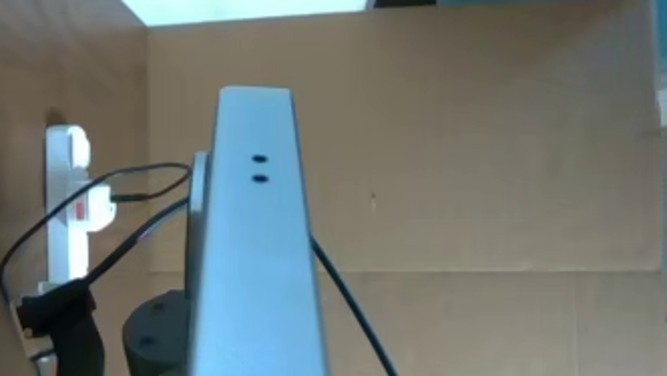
Q: Is it more than 100 cm from the camera to the point at (59, 268)? Yes or no?
A: No
Q: Which is at less depth: the point at (5, 280) or the point at (442, 17)? Reply in plain English.
A: The point at (5, 280) sits closer.
Q: Estimate the distance from the camera to the point at (137, 298). Report lengths in centimetres. A rough figure will do. Reply in plain English.
A: It's 96 cm away.
Q: Estimate the distance that separates the point at (416, 91) and the point at (59, 268). Report lengths in centimetres. A rough figure will do. Reply in plain English.
A: Somewhere around 63 cm.
